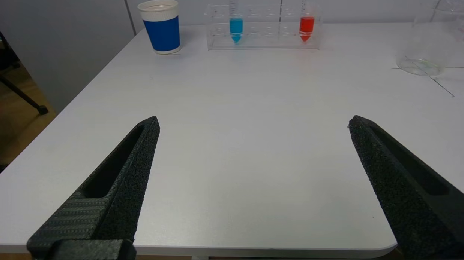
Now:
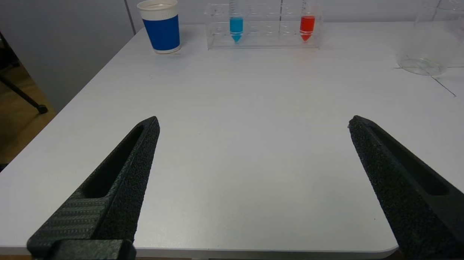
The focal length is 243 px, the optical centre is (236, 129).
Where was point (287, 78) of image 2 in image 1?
[287, 79]
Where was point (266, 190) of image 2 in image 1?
[265, 190]
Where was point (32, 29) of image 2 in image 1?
[32, 30]
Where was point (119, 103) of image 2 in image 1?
[120, 104]
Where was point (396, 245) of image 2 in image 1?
[394, 243]
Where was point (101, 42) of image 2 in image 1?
[101, 43]
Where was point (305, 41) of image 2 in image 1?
[304, 42]
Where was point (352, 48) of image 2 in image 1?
[351, 48]
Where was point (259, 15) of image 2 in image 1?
[259, 16]
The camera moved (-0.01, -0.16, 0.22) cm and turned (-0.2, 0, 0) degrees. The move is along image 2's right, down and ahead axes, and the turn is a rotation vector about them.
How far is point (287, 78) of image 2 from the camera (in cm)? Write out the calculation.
Same point in image 1: (287, 79)
Lens distortion: small
Corrected for the turn = (287, 79) rotated by (0.2, 0, 0) degrees = (287, 78)
Parallax in x = 287 − 287 = 0 px, too small to triangulate
Depth by eye ≈ 41.9 cm
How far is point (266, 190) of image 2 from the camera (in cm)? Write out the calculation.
Same point in image 1: (265, 190)
Lens distortion: small
Corrected for the turn = (265, 190) rotated by (0.2, 0, 0) degrees = (265, 189)
Parallax in x = 265 − 266 = -1 px, too small to triangulate
Depth by eye ≈ 24.7 cm
